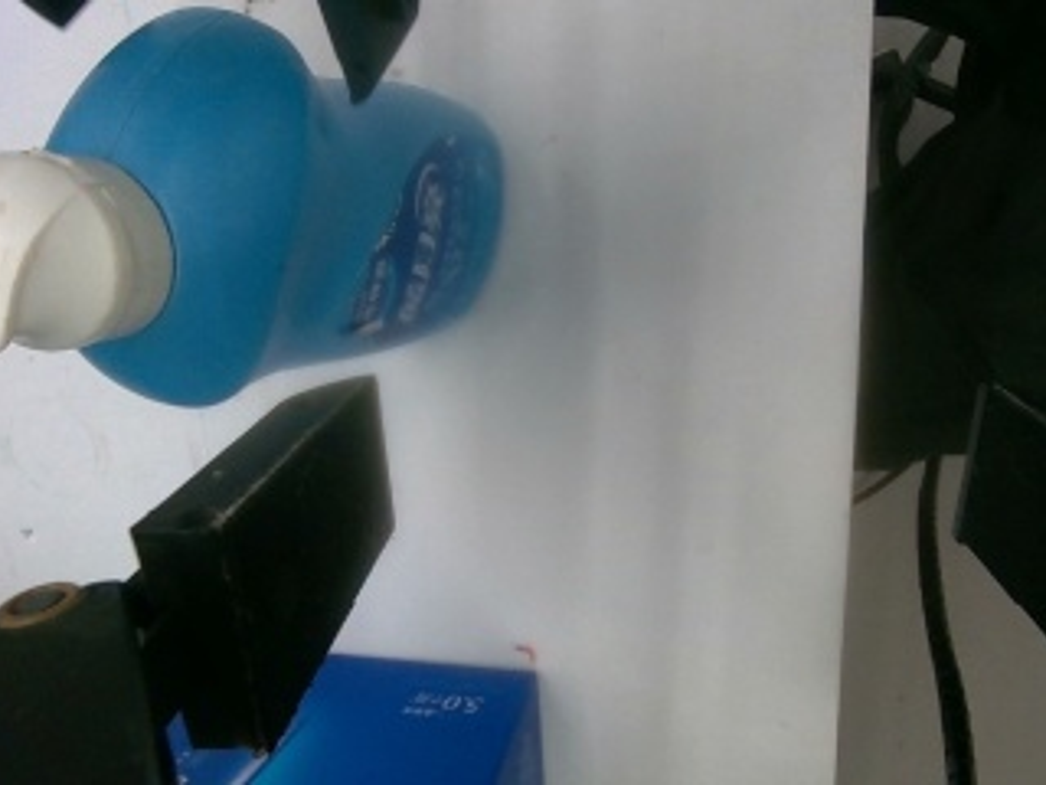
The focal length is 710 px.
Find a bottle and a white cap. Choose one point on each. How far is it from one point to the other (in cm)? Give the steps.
Bottle: pixel (243, 224), depth ≈ 13.8 cm
White cap: pixel (50, 250), depth ≈ 11.1 cm
Offset in the image plane ≈ 2.0 cm
Depth offset = 13.8 − 11.1 = 2.7 cm
Total distance = √(offset in the image plane² + depth offset²) = √(2.0² + 2.7²) = 3.4 cm
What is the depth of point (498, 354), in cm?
30.8
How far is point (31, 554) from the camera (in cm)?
37.2
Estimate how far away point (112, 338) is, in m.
0.130
